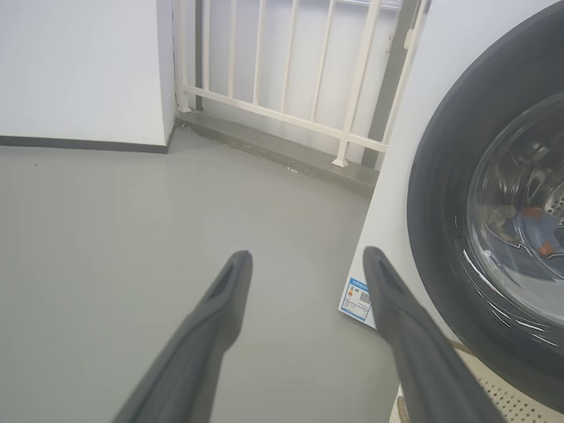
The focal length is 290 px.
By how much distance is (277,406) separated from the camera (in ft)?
1.72

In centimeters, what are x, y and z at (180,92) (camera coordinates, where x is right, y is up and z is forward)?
(-58.1, 68.8, 171.0)

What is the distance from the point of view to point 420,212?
471mm

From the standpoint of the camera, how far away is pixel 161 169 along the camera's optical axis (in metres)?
1.33

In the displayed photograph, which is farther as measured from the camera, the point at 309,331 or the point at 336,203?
the point at 336,203

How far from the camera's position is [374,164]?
1.40 m

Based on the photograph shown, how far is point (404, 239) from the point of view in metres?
0.54

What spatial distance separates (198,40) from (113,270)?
1.32m

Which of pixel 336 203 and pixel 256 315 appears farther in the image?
pixel 336 203

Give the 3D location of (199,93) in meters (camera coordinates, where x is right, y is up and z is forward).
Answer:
(-0.460, 0.666, 1.655)

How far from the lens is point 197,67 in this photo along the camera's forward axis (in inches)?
64.37

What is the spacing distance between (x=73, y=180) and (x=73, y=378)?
34.26 inches

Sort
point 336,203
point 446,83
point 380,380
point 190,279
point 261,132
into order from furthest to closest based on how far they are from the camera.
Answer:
point 261,132 → point 336,203 → point 190,279 → point 380,380 → point 446,83

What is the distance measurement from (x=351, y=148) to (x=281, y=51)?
22.51 inches

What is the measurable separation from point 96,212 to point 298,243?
67.9 centimetres

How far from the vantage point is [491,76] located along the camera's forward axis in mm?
351

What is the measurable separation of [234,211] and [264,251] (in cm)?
24.3

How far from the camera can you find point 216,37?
1512mm

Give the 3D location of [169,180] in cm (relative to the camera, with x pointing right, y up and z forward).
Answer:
(-45.9, 12.7, 124.0)

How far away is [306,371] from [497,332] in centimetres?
36.3

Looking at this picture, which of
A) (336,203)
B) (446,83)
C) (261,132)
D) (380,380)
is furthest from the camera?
(261,132)

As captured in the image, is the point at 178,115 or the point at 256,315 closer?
the point at 256,315

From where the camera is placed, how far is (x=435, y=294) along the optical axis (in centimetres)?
50.7
